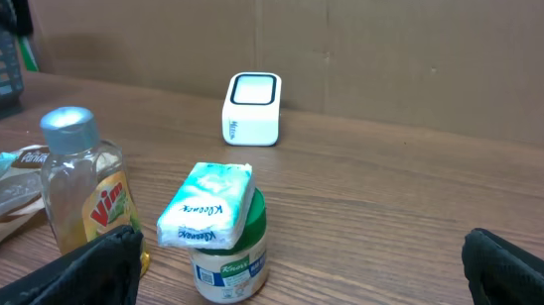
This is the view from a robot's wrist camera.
[request] So that the arms' paths don't cross, which object should the right-hand arm in the image handle, the teal-and-white soft packet located at (204, 217) or the bottle located at (88, 201)?
[reply] The teal-and-white soft packet.
[request] From the camera's view, which side of the gripper, right or left, is opposite the side the jar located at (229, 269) is on?
[reply] Right.
[request] To make the bottle located at (88, 201) bump the green lid by a sideways shove, should the shove go leftward or rightward, as the camera sees it?
[reply] Rightward.
